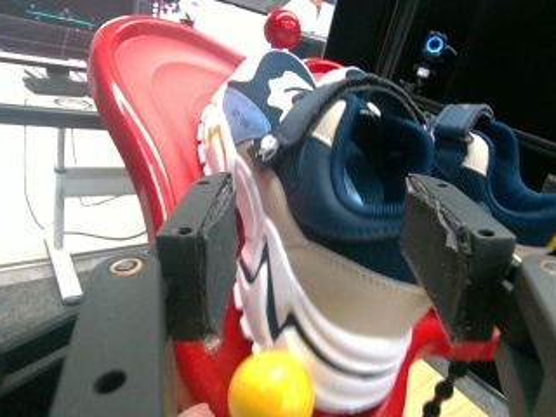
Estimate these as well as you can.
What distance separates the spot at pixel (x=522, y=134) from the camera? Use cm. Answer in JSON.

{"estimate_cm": 114.8}

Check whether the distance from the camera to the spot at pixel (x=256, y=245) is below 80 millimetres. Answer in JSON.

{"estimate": false}

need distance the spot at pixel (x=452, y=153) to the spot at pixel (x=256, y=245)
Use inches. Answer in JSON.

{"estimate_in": 5.5}

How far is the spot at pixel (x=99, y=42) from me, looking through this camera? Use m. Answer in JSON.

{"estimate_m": 0.233}

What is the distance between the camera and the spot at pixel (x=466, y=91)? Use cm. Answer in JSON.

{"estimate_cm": 132.6}

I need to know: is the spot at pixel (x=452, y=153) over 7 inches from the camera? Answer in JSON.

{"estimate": true}

